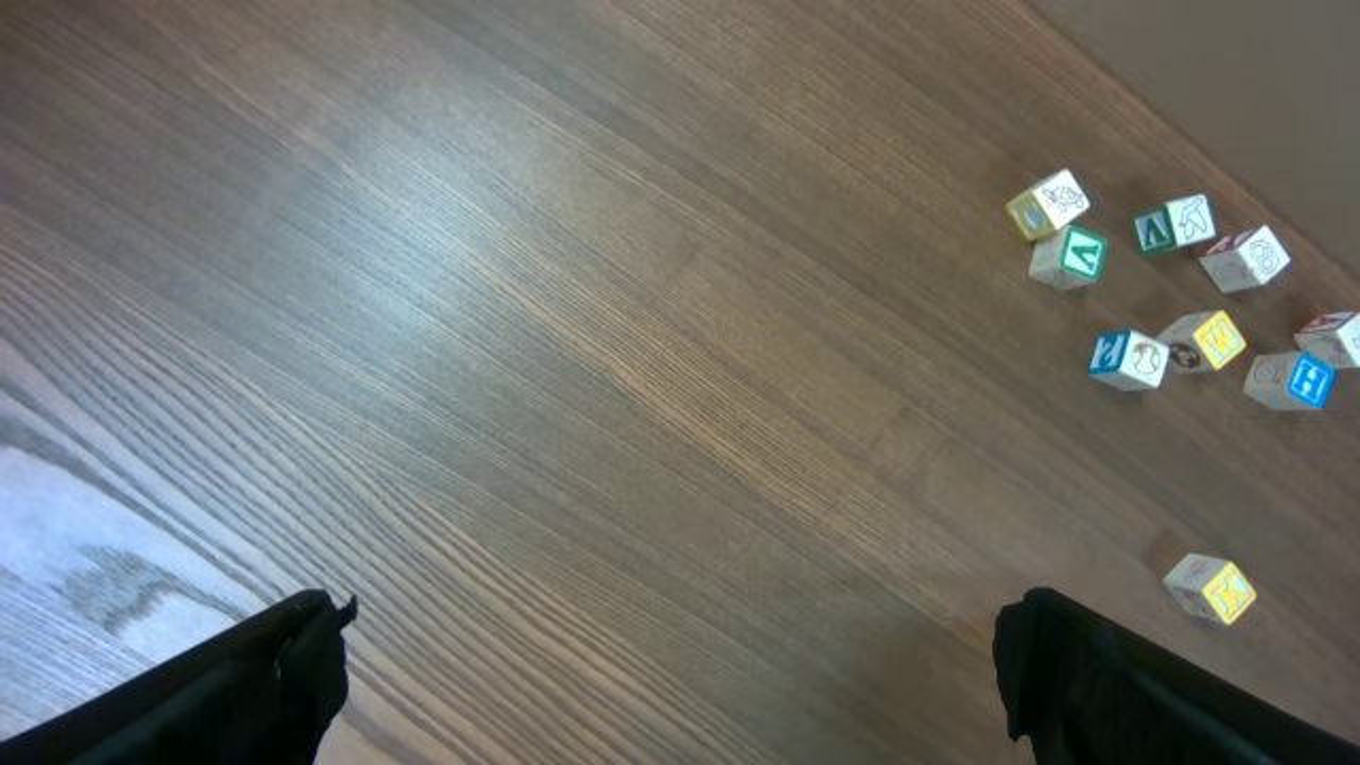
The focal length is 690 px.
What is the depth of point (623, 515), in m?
0.416
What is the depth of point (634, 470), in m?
0.419
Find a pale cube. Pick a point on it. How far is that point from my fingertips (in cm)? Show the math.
Where the fingertips would meet: at (673, 628), depth: about 9.5 cm
Pale cube: at (1205, 583), depth: about 44.2 cm
Forward = object depth - fingertip depth = 44.2 - 9.5 = 34.7 cm
Right of the fingertips: about 34.1 cm
Down from the fingertips: about 9.5 cm
Straight-line distance = sqrt(forward^2 + right^2 + down^2) = sqrt(34.7^2 + 34.1^2 + 9.5^2) = 49.6 cm
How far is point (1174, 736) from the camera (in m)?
0.065
